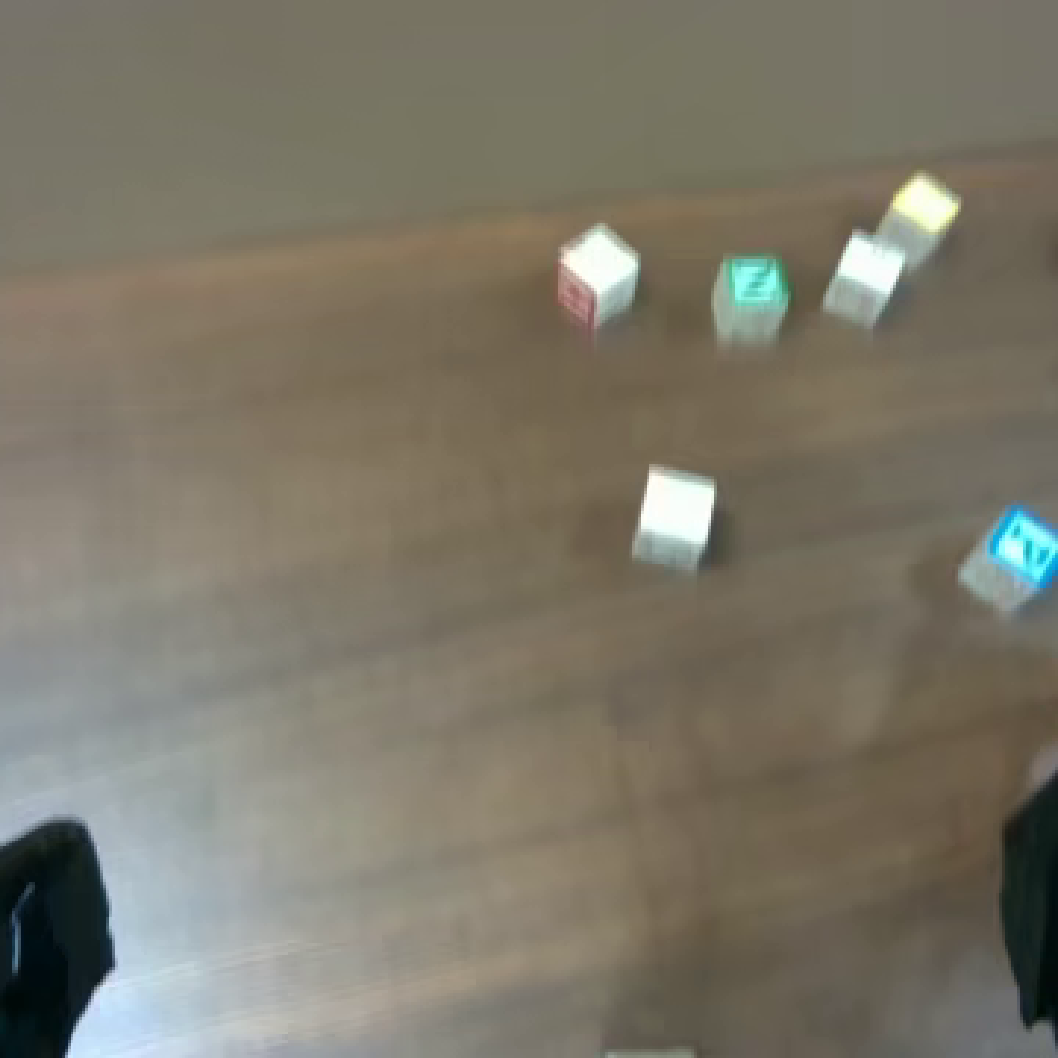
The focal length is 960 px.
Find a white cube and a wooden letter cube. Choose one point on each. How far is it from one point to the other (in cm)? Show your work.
White cube: pixel (868, 274), depth ≈ 48.8 cm
Wooden letter cube: pixel (601, 265), depth ≈ 47.4 cm
Difference in the image plane ≈ 13.7 cm
Depth difference = 48.8 − 47.4 = 1.4 cm
Total distance = √(difference in the image plane² + depth difference²) = √(13.7² + 1.4²) = 13.8 cm
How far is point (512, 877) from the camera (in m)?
0.374
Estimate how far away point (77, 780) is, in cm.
37.7
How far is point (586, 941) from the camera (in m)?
0.365
